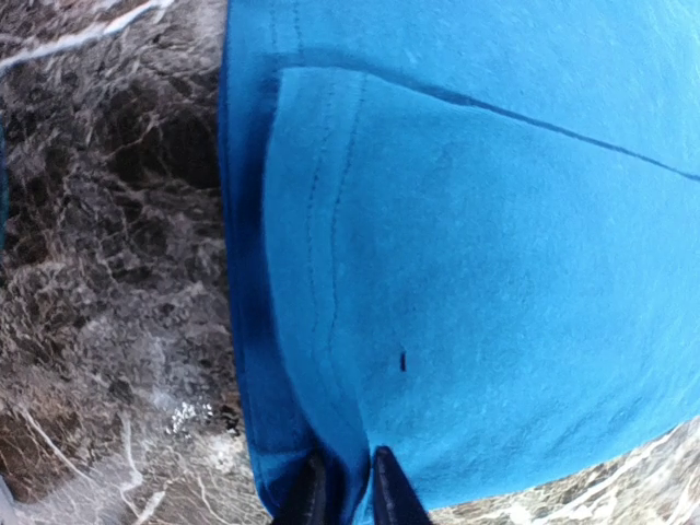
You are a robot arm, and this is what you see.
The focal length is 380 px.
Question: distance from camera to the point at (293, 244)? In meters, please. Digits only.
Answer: 0.094

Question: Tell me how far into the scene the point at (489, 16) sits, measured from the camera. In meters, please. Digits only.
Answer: 0.091

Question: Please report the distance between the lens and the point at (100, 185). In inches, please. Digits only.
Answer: 3.4

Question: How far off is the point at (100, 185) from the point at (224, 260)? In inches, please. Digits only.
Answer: 1.6

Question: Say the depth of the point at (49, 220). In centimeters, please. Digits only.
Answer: 8.5

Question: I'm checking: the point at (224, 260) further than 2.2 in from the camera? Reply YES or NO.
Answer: YES

